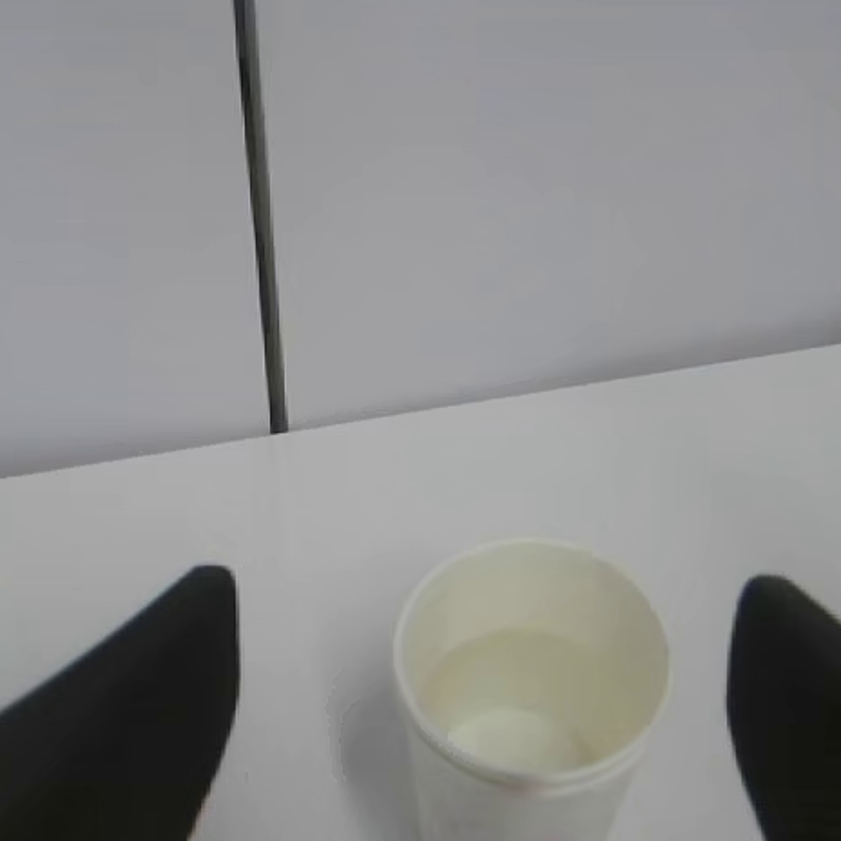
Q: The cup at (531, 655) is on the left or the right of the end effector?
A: Right, judging by the image.
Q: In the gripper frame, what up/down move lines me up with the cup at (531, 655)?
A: Move the gripper 105 mm down.
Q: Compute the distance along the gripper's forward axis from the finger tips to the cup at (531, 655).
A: 124 mm more.
